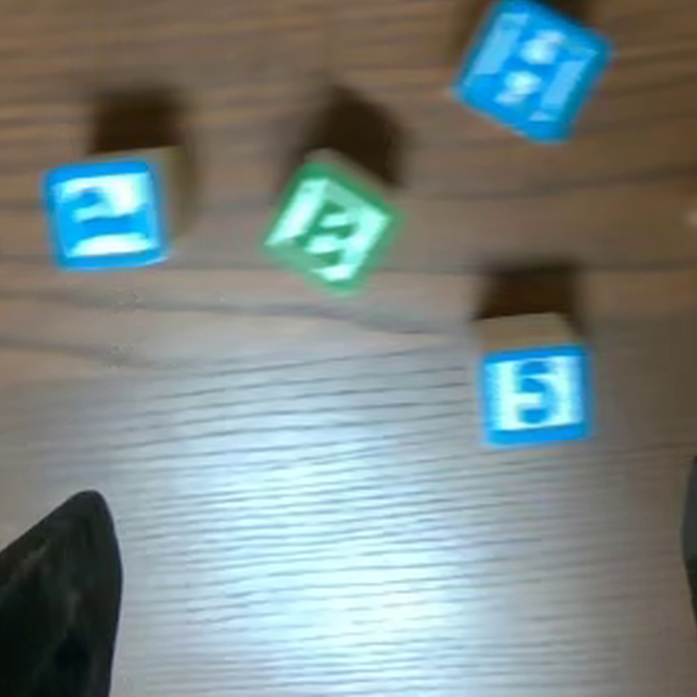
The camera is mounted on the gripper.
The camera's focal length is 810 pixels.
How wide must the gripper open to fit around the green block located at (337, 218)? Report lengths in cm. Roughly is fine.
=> 3
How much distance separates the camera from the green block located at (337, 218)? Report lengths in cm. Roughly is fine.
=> 22
